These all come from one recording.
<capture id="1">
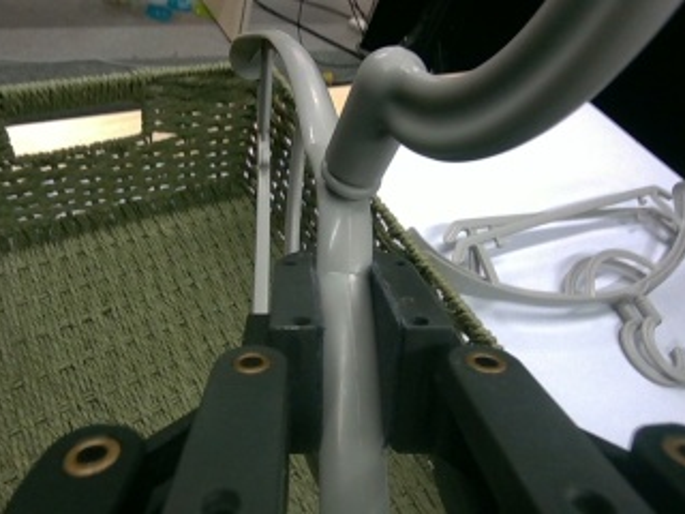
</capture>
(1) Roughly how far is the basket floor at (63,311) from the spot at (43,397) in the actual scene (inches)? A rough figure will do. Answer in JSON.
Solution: {"estimate_in": 2}
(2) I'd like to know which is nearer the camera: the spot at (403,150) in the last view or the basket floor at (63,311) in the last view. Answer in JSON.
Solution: {"estimate": "basket floor at (63,311) in the last view"}
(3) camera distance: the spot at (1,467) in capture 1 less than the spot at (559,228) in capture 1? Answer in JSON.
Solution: {"estimate": true}
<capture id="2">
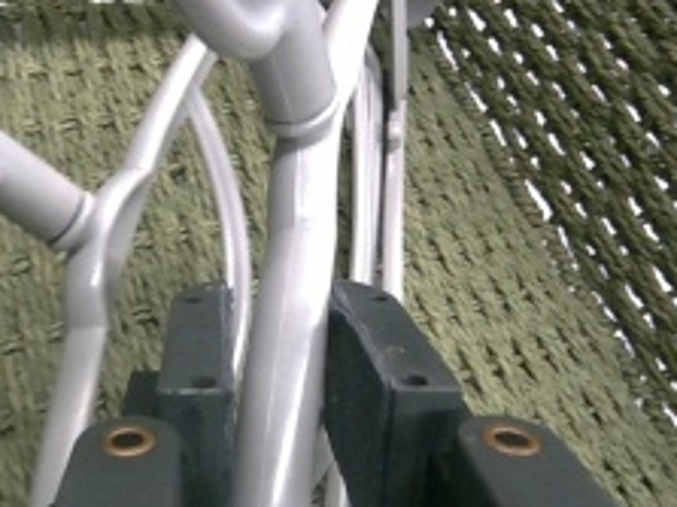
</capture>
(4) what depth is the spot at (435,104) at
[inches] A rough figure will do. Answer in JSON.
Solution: {"estimate_in": 12}
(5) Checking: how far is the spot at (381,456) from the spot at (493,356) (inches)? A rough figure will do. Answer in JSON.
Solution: {"estimate_in": 7}
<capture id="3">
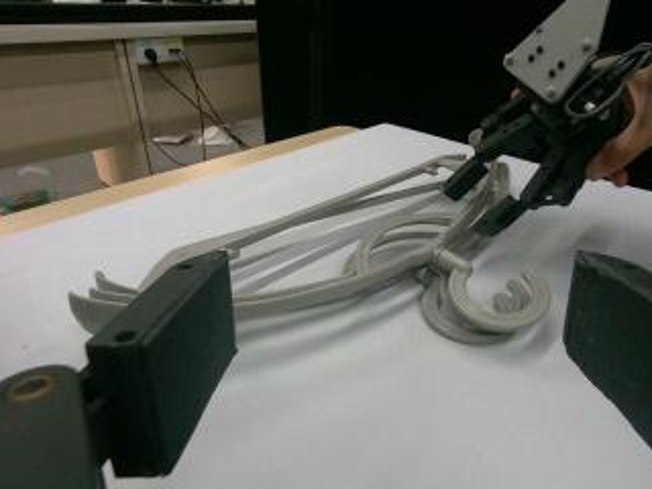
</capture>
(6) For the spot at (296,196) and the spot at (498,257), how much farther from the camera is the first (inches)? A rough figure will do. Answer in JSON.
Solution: {"estimate_in": 4}
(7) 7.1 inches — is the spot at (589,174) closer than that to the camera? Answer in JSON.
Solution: {"estimate": false}
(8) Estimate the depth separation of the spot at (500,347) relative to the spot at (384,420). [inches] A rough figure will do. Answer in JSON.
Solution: {"estimate_in": 2}
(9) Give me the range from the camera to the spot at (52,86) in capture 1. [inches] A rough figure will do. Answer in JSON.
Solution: {"estimate_in": 10}
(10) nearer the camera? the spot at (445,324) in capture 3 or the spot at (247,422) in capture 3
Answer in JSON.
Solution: {"estimate": "spot at (247,422) in capture 3"}
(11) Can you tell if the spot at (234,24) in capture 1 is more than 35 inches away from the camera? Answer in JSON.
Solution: {"estimate": true}
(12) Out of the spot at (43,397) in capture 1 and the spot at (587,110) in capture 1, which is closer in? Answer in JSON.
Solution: {"estimate": "spot at (43,397) in capture 1"}
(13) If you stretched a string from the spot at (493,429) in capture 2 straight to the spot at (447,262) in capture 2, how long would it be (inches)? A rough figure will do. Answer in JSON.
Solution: {"estimate_in": 7}
